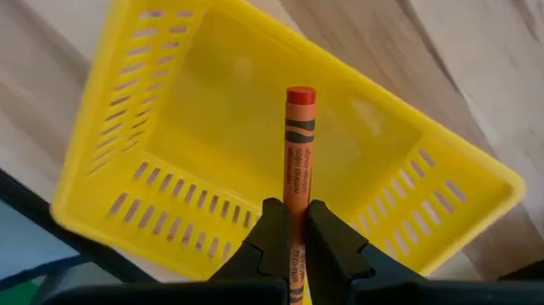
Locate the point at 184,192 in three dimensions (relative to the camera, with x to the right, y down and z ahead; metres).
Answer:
(-0.047, 0.022, 0.174)

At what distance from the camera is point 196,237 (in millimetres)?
158

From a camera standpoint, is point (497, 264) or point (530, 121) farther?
point (497, 264)

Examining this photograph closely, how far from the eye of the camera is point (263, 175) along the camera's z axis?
0.18 meters

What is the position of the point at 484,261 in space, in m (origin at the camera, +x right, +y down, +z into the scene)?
(0.143, 0.074, 0.215)

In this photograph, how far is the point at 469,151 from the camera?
115 mm

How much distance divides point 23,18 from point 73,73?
0.03 metres

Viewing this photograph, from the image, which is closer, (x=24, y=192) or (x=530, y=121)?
(x=530, y=121)

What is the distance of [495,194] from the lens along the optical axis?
0.12 m

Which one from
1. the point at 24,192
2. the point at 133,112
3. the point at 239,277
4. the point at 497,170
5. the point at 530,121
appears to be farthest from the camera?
the point at 24,192

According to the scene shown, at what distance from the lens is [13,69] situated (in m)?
0.16

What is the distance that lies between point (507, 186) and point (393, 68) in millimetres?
71

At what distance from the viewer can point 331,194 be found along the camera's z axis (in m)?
0.19

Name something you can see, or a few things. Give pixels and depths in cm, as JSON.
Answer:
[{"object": "reddish-orange crayon", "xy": [299, 151], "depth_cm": 9.0}]

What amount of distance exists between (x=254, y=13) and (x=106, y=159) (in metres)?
0.09

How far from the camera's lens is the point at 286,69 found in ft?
0.51

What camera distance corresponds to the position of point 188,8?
0.425 feet

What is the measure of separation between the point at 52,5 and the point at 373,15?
145 millimetres
